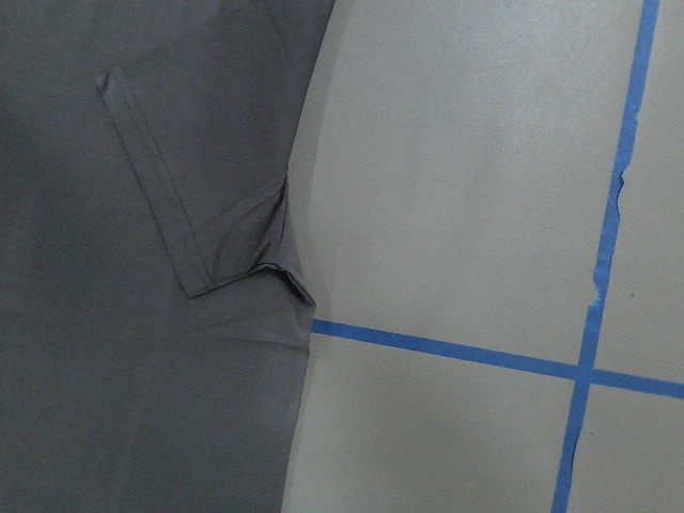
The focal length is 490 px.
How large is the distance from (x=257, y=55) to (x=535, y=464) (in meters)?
0.34

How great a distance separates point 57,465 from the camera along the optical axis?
36.3 cm

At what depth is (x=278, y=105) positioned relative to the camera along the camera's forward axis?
13.76 inches

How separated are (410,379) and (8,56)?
38.2 cm

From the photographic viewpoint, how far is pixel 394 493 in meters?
0.34

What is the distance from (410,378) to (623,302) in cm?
14.9

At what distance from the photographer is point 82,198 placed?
0.36 meters

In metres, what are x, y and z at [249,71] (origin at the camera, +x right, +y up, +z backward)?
(-0.067, 0.131, -0.352)

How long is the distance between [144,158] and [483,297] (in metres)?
0.26

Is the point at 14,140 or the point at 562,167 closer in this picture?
the point at 562,167

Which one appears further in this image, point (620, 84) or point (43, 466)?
point (43, 466)

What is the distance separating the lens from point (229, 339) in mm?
351

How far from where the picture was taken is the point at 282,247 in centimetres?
34.2

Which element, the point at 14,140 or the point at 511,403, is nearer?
the point at 511,403

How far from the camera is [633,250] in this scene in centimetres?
32.6

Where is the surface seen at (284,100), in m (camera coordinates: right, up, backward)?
(-0.041, 0.109, -0.349)

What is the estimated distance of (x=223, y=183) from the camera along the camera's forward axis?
1.157 ft

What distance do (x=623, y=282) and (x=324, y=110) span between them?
0.23 meters

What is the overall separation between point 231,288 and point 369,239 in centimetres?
10.4

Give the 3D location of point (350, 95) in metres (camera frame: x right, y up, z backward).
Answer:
(0.005, 0.111, -0.345)

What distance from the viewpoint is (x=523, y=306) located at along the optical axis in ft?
1.09
